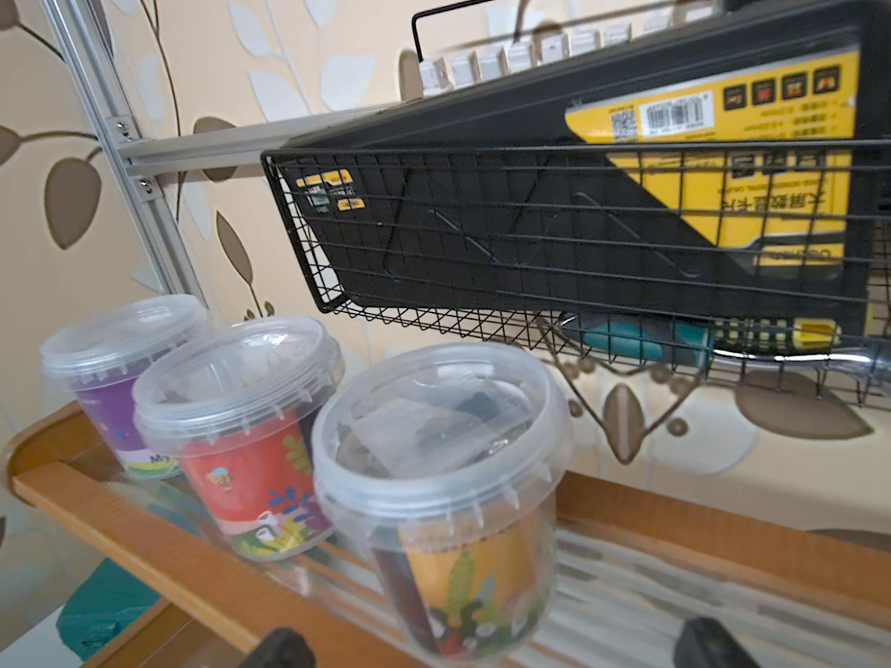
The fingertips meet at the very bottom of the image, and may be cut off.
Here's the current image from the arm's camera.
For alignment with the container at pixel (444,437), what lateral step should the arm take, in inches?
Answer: 0.4 inches to the left
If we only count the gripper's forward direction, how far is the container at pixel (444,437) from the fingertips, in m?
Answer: 0.048 meters
